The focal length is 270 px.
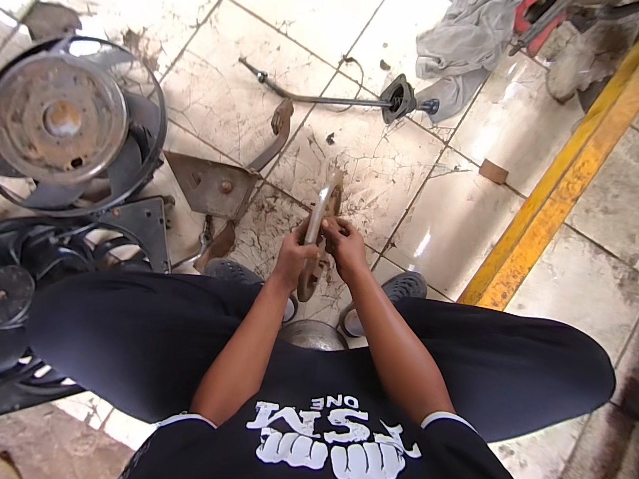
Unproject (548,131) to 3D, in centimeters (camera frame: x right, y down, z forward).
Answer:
(70.3, -33.1, 83.6)

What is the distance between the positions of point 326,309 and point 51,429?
71.6 centimetres

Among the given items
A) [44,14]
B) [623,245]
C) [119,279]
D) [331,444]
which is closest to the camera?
[331,444]

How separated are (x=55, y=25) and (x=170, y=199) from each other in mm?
571

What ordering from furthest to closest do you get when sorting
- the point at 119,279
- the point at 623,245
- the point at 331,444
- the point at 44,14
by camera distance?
the point at 623,245, the point at 44,14, the point at 119,279, the point at 331,444

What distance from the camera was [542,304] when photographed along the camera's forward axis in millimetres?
774

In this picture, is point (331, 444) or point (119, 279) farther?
point (119, 279)

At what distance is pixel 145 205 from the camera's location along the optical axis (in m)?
0.695

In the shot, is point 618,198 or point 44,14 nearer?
point 44,14

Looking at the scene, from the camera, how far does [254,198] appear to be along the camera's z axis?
0.767 meters

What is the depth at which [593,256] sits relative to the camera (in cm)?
79.4

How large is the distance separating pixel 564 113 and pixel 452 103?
14.66 inches

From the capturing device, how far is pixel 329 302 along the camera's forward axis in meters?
0.758

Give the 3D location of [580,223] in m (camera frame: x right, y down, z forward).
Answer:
(0.778, -0.047, 0.811)

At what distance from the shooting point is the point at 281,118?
70.0cm

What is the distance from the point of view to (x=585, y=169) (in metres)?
0.658

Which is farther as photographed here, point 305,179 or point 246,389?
point 305,179

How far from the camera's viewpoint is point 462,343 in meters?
0.434

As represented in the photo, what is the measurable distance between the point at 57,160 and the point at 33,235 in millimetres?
195

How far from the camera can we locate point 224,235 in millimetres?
747

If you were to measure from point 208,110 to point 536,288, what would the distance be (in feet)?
3.510

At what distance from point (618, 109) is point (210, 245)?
109.0 centimetres

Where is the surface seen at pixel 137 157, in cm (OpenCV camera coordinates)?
(-43.9, -19.7, 65.1)
